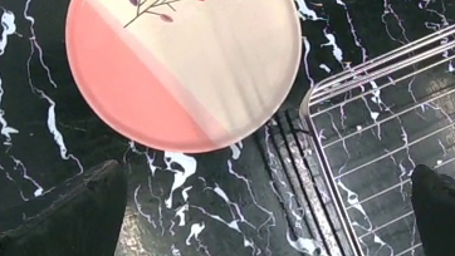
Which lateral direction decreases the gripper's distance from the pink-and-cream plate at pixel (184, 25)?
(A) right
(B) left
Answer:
B
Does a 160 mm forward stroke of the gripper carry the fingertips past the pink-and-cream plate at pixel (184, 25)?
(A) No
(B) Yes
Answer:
A
